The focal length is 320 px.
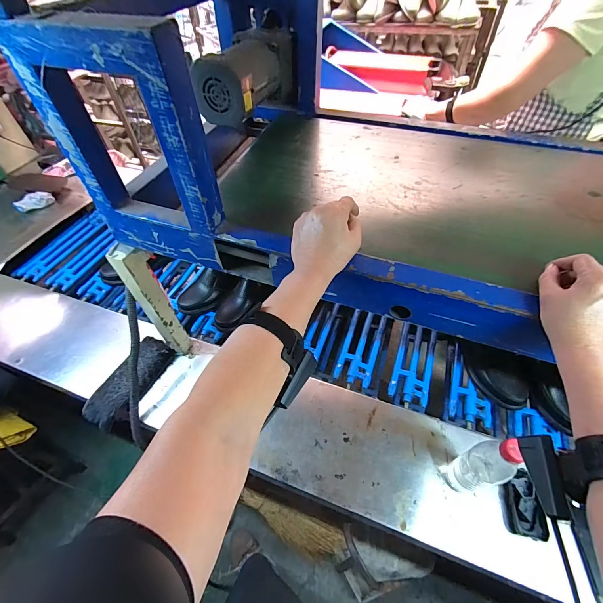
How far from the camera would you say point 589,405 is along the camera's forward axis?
0.941ft

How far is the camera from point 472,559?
21.05 inches

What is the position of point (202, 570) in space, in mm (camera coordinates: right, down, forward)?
(-62, 170, 199)

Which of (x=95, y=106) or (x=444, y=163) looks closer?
(x=444, y=163)

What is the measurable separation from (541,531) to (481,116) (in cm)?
91.1

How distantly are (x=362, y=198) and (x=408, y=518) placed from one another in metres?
0.578

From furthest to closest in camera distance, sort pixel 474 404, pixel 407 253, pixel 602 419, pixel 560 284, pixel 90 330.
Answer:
pixel 90 330 → pixel 474 404 → pixel 407 253 → pixel 560 284 → pixel 602 419

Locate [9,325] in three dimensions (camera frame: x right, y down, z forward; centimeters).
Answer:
(-81.7, 6.6, 88.3)

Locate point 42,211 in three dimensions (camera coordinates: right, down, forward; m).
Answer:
(-0.969, -0.335, 1.180)

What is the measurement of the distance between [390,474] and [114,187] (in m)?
0.707

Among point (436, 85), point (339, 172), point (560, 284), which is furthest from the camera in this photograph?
point (436, 85)

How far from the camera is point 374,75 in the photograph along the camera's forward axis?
49.42 inches

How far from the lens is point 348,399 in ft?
2.352

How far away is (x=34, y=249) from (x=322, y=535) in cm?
134.9

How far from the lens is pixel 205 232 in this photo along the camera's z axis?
1.512 ft

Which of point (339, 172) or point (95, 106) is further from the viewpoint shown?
point (95, 106)

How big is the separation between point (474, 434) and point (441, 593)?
76.0 cm

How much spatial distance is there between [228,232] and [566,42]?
83.4 cm

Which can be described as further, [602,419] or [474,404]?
[474,404]

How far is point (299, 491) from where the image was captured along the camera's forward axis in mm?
613

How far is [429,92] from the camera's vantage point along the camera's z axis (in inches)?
51.08

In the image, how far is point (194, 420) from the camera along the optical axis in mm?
226

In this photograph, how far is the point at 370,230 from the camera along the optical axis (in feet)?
1.523
